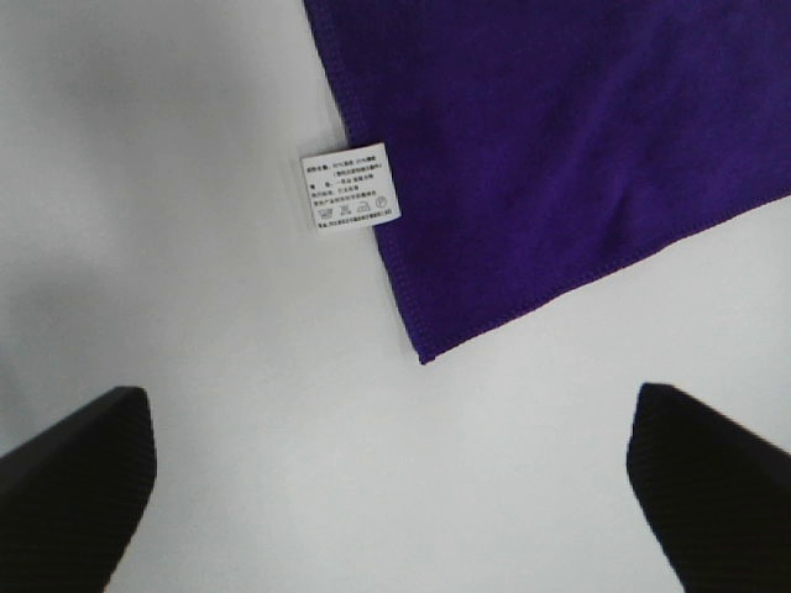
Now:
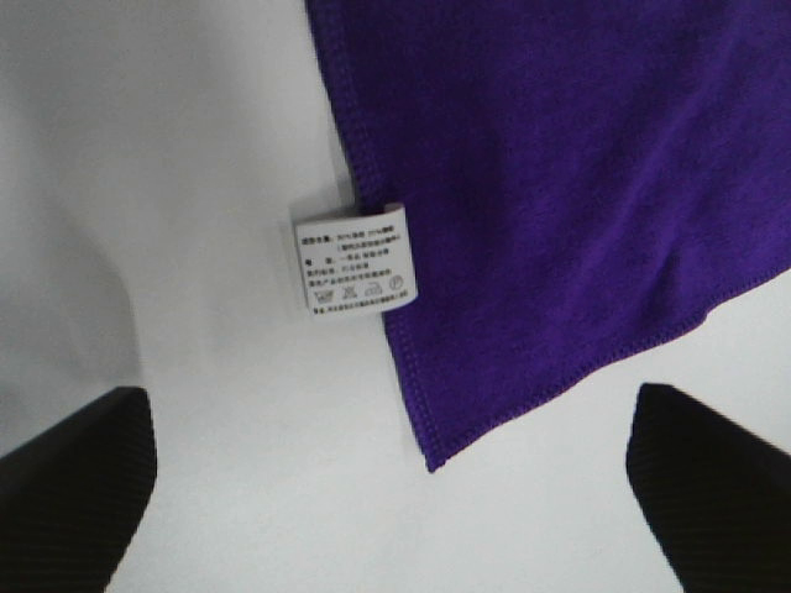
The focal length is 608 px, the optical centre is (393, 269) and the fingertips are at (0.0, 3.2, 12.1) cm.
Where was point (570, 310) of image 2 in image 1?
[535, 238]
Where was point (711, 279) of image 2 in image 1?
[665, 217]
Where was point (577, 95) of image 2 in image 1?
[524, 61]
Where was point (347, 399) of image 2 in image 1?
[350, 301]
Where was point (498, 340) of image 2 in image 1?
[474, 260]
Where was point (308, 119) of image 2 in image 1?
[307, 81]
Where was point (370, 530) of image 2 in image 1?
[374, 413]
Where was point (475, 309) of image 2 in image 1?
[452, 233]
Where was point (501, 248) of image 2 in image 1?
[469, 183]
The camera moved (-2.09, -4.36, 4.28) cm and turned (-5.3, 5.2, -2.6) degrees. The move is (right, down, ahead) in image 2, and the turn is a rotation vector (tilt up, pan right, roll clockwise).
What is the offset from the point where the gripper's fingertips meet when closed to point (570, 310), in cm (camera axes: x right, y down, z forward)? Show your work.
Match in image 1: (535, 238)
Lens distortion: small
With the camera's turn undone = (535, 238) rotated by (5.3, -5.2, 2.6) degrees = (481, 187)
Disparity in y = 187 − 310 = -123 px
Pixels from centre = 187 − 269 = -82 px
Depth = (focal length × move down − pixels from centre × move ahead) ÷ disparity = (608 × (-4.36) − (-82) × 4.28) ÷ (-123) = (-2650.88 − (-350.96)) ÷ (-123) = -2299.92 ÷ (-123) = 18.7 cm
Right of the camera = (x − centre x) × depth ÷ focal length = (570 − 393) × 18.7 ÷ 608 = 5.4 cm
Down from the camera = (y − centre y) × depth ÷ focal length = (310 − 269) × 18.7 ÷ 608 = 1.3 cm
Offset = (right, down, depth) − fingertips = (5.4, 1.3, 18.7) − (0.0, 3.2, 12.1) = (5.4, -1.9, 6.6) cm
Is that point where the fingertips would close? no
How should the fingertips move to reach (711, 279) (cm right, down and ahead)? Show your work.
Match in image 1: (665, 217)
Lens distortion: small
With the camera's turn undone = (665, 217) rotated by (5.3, -5.2, 2.6) degrees = (607, 174)
Disparity in y = 174 − 279 = -105 px
Pixels from centre = 174 − 269 = -95 px
Depth = (focal length × move down − pixels from centre × move ahead) ÷ disparity = (608 × (-4.36) − (-95) × 4.28) ÷ (-105) = (-2650.88 − (-406.6)) ÷ (-105) = -2244.28 ÷ (-105) = 21.4 cm
Right of the camera = (x − centre x) × depth ÷ focal length = (711 − 393) × 21.4 ÷ 608 = 11.2 cm
Down from the camera = (y − centre y) × depth ÷ focal length = (279 − 269) × 21.4 ÷ 608 = 0.4 cm
Offset = (right, down, depth) − fingertips = (11.2, 0.4, 21.4) − (0.0, 3.2, 12.1) = (11.2, -2.8, 9.3) cm
Is that point where the fingertips would close? no
